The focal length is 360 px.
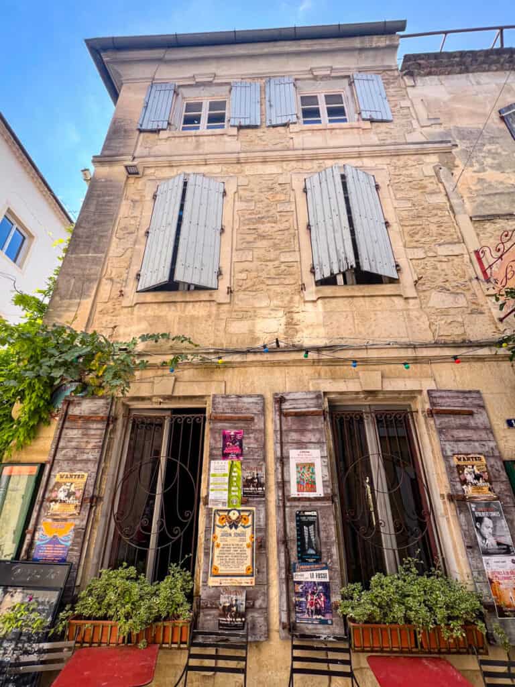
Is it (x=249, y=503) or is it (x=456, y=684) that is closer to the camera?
(x=456, y=684)

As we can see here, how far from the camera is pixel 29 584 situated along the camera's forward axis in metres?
3.05

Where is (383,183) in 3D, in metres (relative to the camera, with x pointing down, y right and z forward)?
(-2.52, 1.99, 5.62)

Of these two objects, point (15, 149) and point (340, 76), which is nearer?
point (340, 76)

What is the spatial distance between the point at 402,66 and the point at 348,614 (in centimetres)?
877

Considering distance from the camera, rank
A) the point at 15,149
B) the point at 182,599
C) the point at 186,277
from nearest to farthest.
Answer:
1. the point at 182,599
2. the point at 186,277
3. the point at 15,149

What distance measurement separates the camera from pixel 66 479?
11.6ft

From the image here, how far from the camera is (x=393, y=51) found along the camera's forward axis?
7078mm

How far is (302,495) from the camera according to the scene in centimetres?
344

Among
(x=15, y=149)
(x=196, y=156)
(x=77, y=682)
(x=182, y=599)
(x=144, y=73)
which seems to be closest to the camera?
(x=77, y=682)

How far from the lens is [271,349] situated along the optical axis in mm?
4238

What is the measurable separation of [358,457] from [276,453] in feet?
3.04

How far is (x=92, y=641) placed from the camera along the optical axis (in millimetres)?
2865

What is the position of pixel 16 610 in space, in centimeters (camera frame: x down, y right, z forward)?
(216, -195, 288)

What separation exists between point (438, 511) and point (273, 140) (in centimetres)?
603

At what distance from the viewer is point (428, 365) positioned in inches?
162

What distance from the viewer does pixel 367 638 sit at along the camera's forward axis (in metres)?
2.86

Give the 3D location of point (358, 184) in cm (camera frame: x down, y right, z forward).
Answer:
(-244, 155, 547)

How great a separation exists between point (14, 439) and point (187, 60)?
7688 millimetres

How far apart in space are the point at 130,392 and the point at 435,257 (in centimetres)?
434

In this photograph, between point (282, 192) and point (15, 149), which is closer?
point (282, 192)

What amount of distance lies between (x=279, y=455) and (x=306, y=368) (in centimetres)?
106

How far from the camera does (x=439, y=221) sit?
17.0 feet
